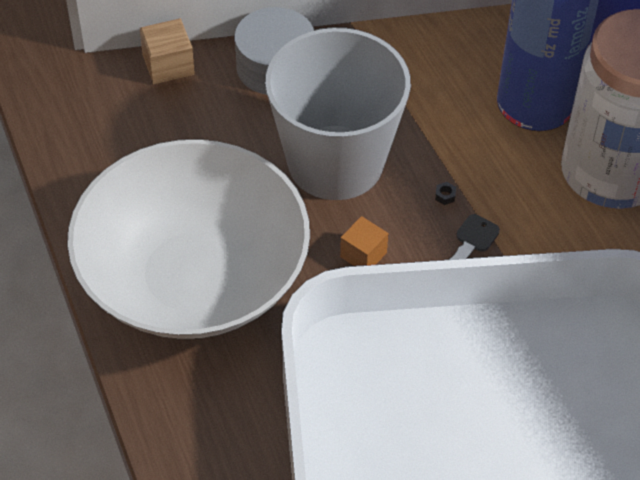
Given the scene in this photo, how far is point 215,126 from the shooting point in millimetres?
1025

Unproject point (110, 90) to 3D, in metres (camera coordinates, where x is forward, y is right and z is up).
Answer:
(1.043, -0.144, 0.103)

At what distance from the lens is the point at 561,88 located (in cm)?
98.7

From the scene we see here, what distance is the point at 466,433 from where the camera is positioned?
88.5 centimetres

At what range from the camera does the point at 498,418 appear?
891 millimetres

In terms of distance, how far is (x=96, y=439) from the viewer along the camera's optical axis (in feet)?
5.910

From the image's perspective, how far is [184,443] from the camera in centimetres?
88.3

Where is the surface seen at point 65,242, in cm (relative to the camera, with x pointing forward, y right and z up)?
(96.7, -16.2, -0.2)

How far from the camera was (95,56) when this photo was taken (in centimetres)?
106.2

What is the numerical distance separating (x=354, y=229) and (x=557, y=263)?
5.07 inches

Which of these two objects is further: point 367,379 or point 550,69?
point 550,69

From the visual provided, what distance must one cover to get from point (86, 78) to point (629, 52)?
0.376 meters

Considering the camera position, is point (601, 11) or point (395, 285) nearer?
point (395, 285)

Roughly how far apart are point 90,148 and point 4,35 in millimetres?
124

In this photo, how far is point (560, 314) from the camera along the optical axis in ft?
3.065

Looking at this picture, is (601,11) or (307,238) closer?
(307,238)

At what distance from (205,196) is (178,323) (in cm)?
9.3
